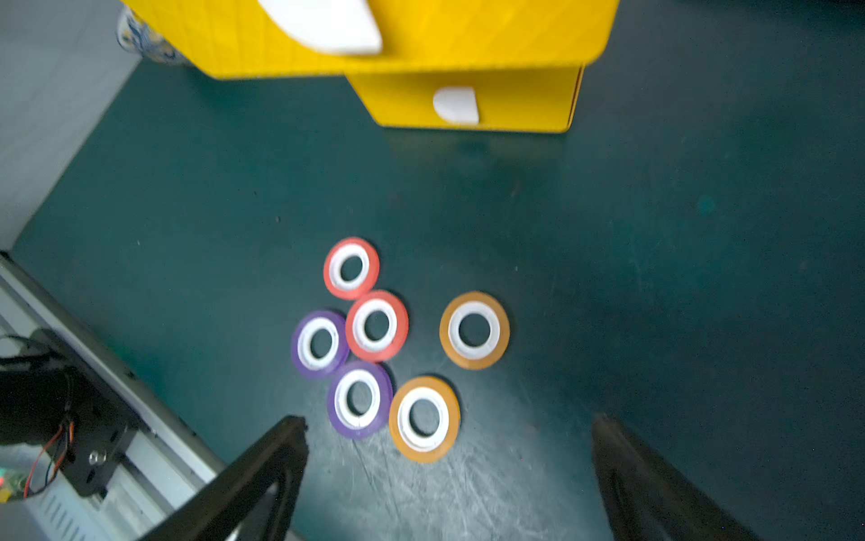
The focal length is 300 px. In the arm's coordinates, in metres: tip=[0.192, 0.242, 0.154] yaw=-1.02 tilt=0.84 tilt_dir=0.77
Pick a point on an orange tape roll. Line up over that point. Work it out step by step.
Orange tape roll: pixel (473, 357)
Going straight down, the gripper lands at: (485, 406)
Offset right in the image ≈ -0.007 m
Offset up in the image ≈ 0.032 m
Image right, in the arm's axes = (cos(yaw), sin(yaw)) = (cos(-1.02), sin(-1.02)) = (0.523, -0.852)
Image up, in the arm's axes = (-sin(yaw), cos(yaw)) = (0.852, 0.523)
Move = offset right × image right + offset up × image up = -0.007 × (0.523, -0.852) + 0.032 × (0.852, 0.523) = (0.024, 0.023) m
Target = tip + move = (0.192, 0.242) + (0.024, 0.023) = (0.216, 0.265) m
Distance to move = √(0.024² + 0.023²) = 0.033 m
Already lined up (within 0.02 m)? 0.033 ≥ 0.02, so no
